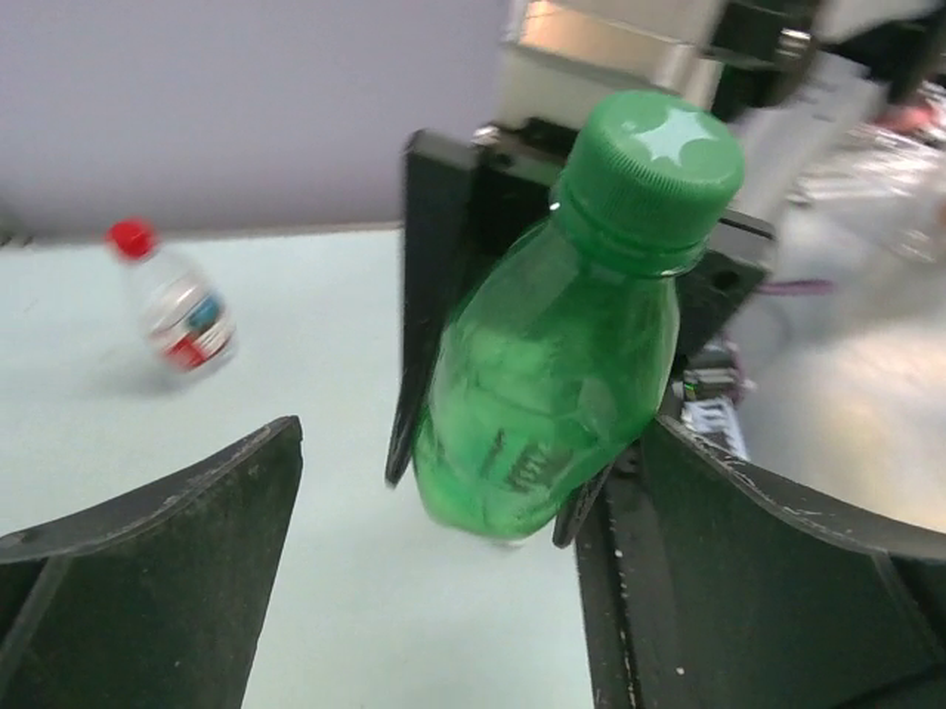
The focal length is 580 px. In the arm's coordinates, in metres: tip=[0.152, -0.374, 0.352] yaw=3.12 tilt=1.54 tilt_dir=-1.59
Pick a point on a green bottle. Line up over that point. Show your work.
Green bottle: pixel (553, 370)
Where the gripper would land: (470, 427)
Gap right in the image: about 0.019 m
Gap up in the image: about -0.008 m (measured parallel to the ground, though from here the point appears above the landing spot)
Image right, in the arm's axes = (cos(yaw), sin(yaw)) = (cos(3.12), sin(3.12)) = (-1.000, 0.022)
Image up, in the arm's axes = (-sin(yaw), cos(yaw)) = (-0.022, -1.000)
Move = gap right * image right + gap up * image up = 0.019 * (-1.000, 0.022) + (-0.008) * (-0.022, -1.000) = (-0.019, 0.008) m
Goal = tip + move = (0.152, -0.374) + (-0.019, 0.008) = (0.133, -0.366) m
Distance to move = sqrt((-0.019)^2 + 0.008^2) = 0.021 m
Lined up to begin with (within 0.02 m)? 0.021 >= 0.02, so no
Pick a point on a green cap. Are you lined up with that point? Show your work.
Green cap: pixel (652, 173)
Where the gripper would land: (470, 427)
Gap right in the image: about 0.033 m
Gap up in the image: about -0.002 m
Image right, in the arm's axes = (cos(yaw), sin(yaw)) = (cos(3.12), sin(3.12)) = (-1.000, 0.022)
Image up, in the arm's axes = (-sin(yaw), cos(yaw)) = (-0.022, -1.000)
Move = gap right * image right + gap up * image up = 0.033 * (-1.000, 0.022) + (-0.002) * (-0.022, -1.000) = (-0.033, 0.003) m
Goal = tip + move = (0.152, -0.374) + (-0.033, 0.003) = (0.119, -0.371) m
Distance to move = sqrt((-0.033)^2 + 0.003^2) = 0.033 m
Lined up (within 0.02 m)? 0.033 >= 0.02, so no
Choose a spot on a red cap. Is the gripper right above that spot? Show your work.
Red cap: pixel (133, 235)
Where the gripper would land: (470, 427)
Gap right in the image: about -0.281 m
Gap up in the image: about 0.283 m
Image right, in the arm's axes = (cos(yaw), sin(yaw)) = (cos(3.12), sin(3.12)) = (-1.000, 0.022)
Image up, in the arm's axes = (-sin(yaw), cos(yaw)) = (-0.022, -1.000)
Move = gap right * image right + gap up * image up = -0.281 * (-1.000, 0.022) + 0.283 * (-0.022, -1.000) = (0.275, -0.289) m
Goal = tip + move = (0.152, -0.374) + (0.275, -0.289) = (0.427, -0.663) m
Distance to move = sqrt(0.275^2 + (-0.289)^2) = 0.399 m
Lined up (within 0.02 m)? 0.399 >= 0.02, so no
